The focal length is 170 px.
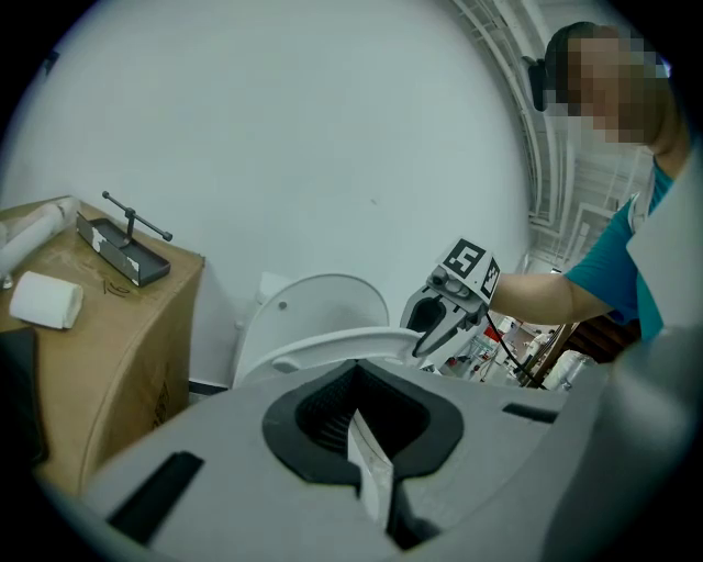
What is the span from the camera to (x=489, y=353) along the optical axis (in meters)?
1.589

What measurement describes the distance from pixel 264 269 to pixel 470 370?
115.25 inches

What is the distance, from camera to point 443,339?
0.736 feet

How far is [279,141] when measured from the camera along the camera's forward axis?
34.6 cm

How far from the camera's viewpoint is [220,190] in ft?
1.094

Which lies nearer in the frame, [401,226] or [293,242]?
[293,242]

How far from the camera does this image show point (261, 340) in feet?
0.958

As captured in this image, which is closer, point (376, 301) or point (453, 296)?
point (453, 296)

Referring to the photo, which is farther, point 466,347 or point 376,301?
point 466,347

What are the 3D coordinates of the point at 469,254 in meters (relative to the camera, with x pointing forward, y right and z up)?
(0.218, 0.175, 0.039)

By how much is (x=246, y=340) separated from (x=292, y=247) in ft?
0.989

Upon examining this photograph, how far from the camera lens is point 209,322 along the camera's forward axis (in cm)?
44.5

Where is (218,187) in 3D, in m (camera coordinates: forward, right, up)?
(0.327, -0.350, 0.241)

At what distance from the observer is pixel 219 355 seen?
0.497 meters

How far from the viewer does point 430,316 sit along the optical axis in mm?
281

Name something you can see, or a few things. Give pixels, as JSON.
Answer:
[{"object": "seat", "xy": [331, 346]}]

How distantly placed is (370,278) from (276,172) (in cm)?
48.8

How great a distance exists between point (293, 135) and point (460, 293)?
1.785 ft
